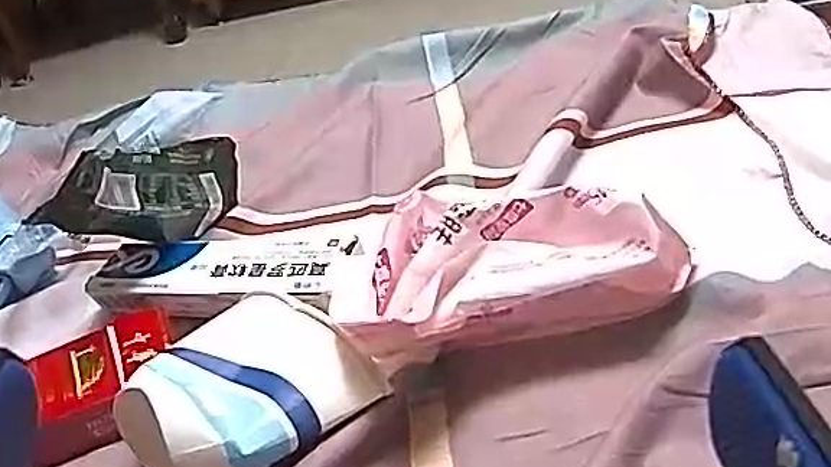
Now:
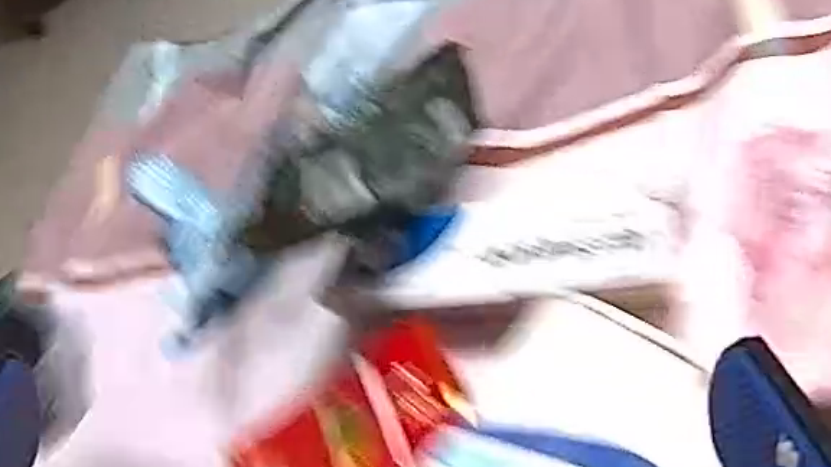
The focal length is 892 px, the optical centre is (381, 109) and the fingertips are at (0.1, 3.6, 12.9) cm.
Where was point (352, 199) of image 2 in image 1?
[127, 209]
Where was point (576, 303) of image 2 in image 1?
[268, 296]
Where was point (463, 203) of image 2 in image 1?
[207, 242]
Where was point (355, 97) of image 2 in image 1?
[146, 143]
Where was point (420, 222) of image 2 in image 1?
[172, 248]
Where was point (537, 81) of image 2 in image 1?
[285, 183]
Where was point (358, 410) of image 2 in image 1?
[100, 354]
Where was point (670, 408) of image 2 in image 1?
[315, 355]
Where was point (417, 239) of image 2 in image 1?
[167, 258]
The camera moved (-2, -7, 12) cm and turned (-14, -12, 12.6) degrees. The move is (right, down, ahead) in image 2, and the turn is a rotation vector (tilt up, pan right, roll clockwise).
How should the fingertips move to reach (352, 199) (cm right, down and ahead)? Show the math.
In image 1: (127, 209)
Lens distortion: small
With the camera's turn undone = (127, 209) rotated by (14, 12, -12.6) degrees = (323, 22)
Disparity in y = 22 − 199 = -177 px
Pixels from centre = 22 − 109 = -87 px
Depth = (focal length × move down − pixels from centre × move ahead) / disparity = (892 × (-7) − (-87) × 12) / (-177) = (-6244 − (-1044)) / (-177) = -5200 / (-177) = 29.4 cm
Right of the camera = (x − centre x) × depth / focal length = (352 − 381) × 29.4 / 892 = -1.0 cm
Down from the camera = (y − centre y) × depth / focal length = (199 − 109) × 29.4 / 892 = 3.0 cm
From the fingertips = (right, down, depth) − fingertips = (-1.0, 3.0, 29.4) − (0.1, 3.6, 12.9) = (-1.1, -0.6, 16.5) cm
Is that point where the fingertips would close? no
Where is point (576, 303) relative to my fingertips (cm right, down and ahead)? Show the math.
In image 1: (268, 296)
Lens distortion: small
With the camera's turn undone = (268, 296) rotated by (14, 12, -12.6) degrees = (474, 75)
Disparity in y = 75 − 303 = -228 px
Pixels from centre = 75 − 109 = -34 px
Depth = (focal length × move down − pixels from centre × move ahead) / disparity = (892 × (-7) − (-34) × 12) / (-228) = (-6244 − (-408)) / (-228) = -5836 / (-228) = 25.6 cm
Right of the camera ≈ 5.8 cm
Down from the camera ≈ 5.8 cm
From the fingertips = (right, down, depth) − fingertips = (5.8, 5.8, 25.6) − (0.1, 3.6, 12.9) = (5.7, 2.2, 12.7) cm
Is that point where the fingertips would close? no
